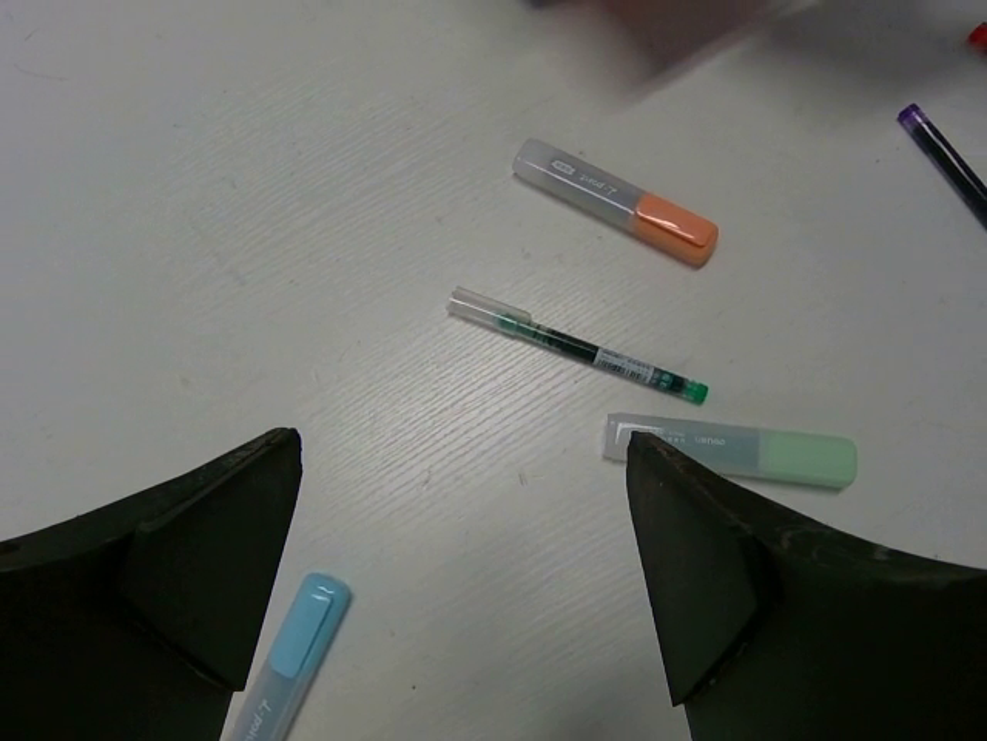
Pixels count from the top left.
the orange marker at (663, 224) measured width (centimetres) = 2
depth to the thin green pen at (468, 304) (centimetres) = 33
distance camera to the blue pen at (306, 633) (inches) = 11
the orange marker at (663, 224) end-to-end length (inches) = 5
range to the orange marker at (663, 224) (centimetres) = 32
